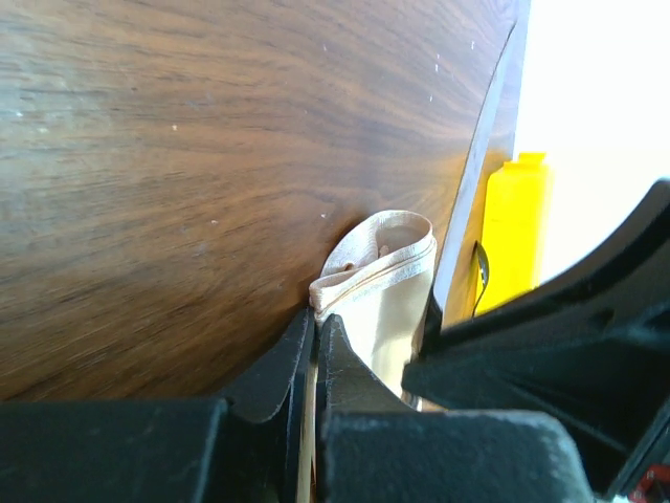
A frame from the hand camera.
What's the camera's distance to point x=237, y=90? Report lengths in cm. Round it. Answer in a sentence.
Measured from the camera, point x=237, y=90 is 11 cm away.
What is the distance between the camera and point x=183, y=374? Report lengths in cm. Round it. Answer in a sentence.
Along the camera's viewing axis, point x=183, y=374 is 11 cm out.
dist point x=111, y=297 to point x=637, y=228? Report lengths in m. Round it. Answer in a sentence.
From point x=111, y=297 to point x=637, y=228 it is 0.16 m.
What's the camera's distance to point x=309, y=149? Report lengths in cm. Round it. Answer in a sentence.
The distance from the camera to point x=309, y=149 is 14 cm.
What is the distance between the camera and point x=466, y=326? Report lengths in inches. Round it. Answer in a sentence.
The z-distance from the camera to point x=466, y=326 is 7 in.
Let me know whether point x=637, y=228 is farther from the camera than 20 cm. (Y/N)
N
